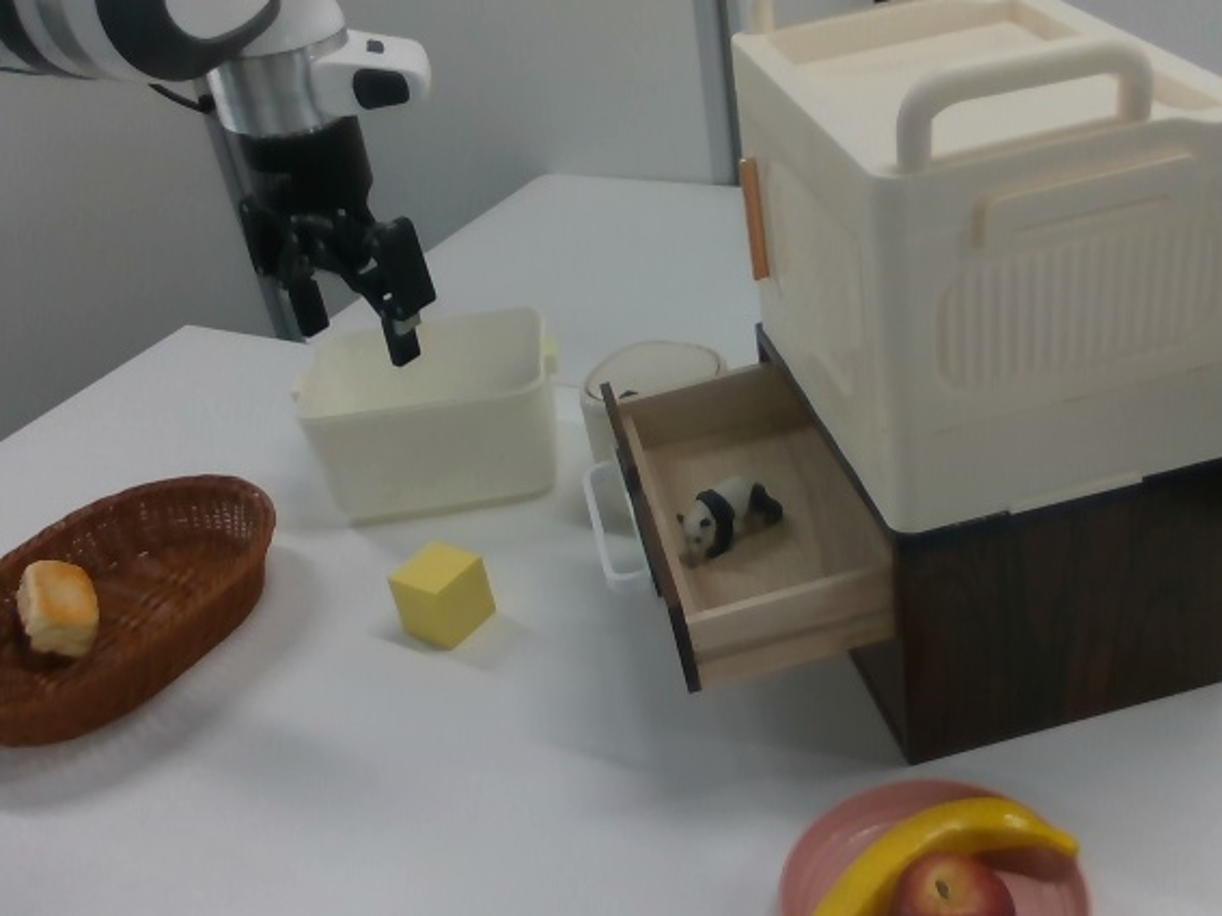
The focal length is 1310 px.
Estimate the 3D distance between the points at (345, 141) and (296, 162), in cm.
3.4
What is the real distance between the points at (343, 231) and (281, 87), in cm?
10.2
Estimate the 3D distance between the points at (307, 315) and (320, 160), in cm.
15.2
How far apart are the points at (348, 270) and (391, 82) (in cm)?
12.6
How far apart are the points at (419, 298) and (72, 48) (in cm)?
24.8
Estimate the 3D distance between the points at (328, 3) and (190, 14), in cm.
11.8
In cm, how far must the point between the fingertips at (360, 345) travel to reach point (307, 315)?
4.7
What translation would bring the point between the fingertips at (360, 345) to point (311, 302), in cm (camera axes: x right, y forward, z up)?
-3.7, 0.9, 3.1
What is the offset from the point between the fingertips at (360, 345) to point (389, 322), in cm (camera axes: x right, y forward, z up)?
3.1, -5.1, 1.0
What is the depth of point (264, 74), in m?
0.76
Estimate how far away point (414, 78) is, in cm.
79.0
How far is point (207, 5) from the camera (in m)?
0.68
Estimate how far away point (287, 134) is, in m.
0.80
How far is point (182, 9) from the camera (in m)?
0.67
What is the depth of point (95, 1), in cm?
64.9
